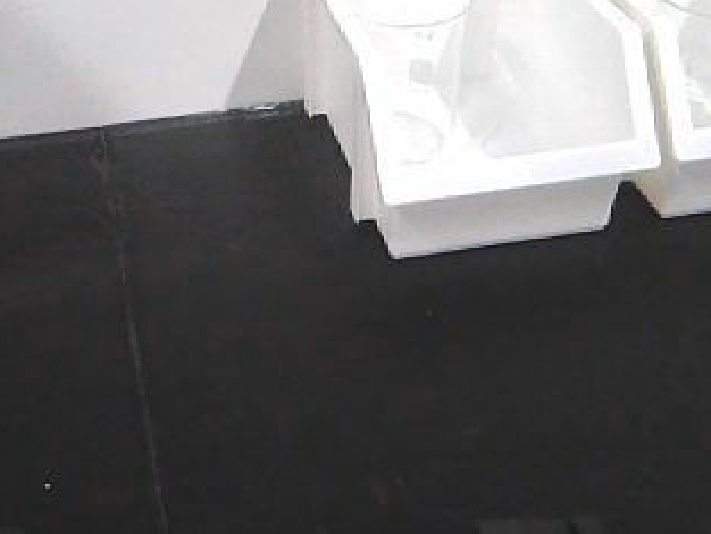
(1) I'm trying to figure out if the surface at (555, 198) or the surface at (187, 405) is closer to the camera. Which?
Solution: the surface at (187, 405)
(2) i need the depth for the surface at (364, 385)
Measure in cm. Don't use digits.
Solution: fifty-six centimetres
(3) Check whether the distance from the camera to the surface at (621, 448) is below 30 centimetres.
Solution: no
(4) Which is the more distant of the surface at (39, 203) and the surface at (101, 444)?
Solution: the surface at (39, 203)
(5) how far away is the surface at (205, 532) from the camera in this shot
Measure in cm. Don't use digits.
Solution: forty-eight centimetres
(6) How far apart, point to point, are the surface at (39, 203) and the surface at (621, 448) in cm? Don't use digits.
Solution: thirty-eight centimetres
